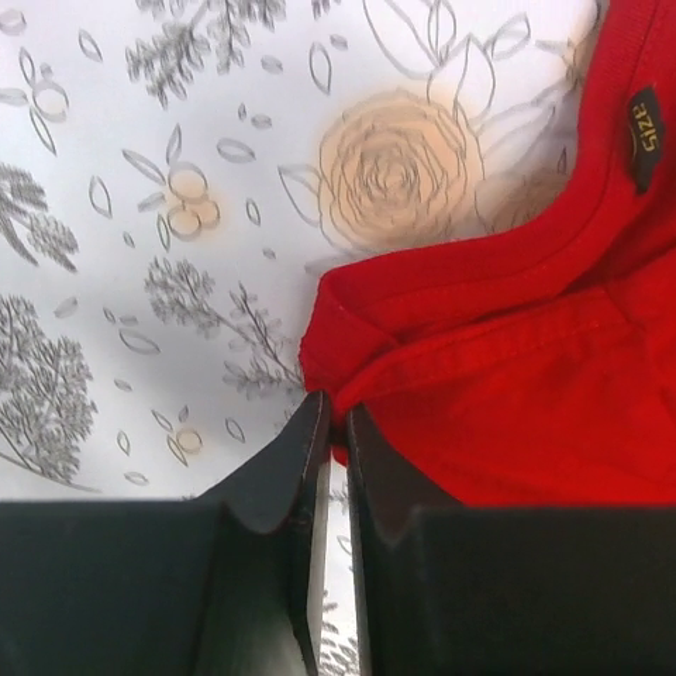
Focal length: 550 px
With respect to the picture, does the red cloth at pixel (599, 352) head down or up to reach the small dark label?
up
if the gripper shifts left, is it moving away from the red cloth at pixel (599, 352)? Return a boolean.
True
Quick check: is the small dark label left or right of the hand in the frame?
right
